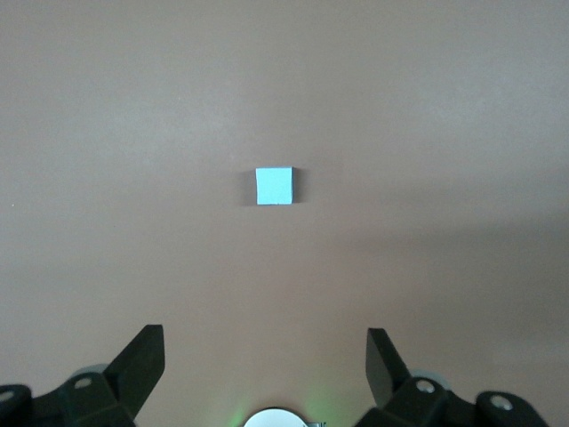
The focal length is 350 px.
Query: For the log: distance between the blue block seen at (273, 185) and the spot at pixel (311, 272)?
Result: About 19.6 centimetres.
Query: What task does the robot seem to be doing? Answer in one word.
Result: grasping
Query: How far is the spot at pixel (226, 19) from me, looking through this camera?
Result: About 58.8 centimetres.
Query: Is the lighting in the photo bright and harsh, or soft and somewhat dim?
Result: soft and somewhat dim
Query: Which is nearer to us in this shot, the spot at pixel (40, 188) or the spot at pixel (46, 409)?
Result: The spot at pixel (46, 409).
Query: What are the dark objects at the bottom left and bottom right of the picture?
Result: black gripper fingers
